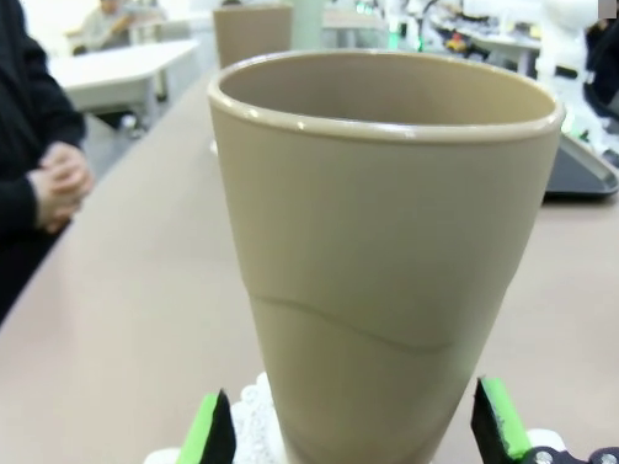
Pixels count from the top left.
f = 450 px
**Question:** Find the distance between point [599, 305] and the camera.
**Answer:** 25.9 centimeters

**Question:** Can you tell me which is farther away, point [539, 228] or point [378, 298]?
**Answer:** point [539, 228]

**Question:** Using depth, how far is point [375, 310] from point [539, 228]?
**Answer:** 31.1 centimeters

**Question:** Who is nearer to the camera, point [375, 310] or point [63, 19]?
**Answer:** point [375, 310]

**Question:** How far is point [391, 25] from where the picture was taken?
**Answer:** 253.8 centimeters

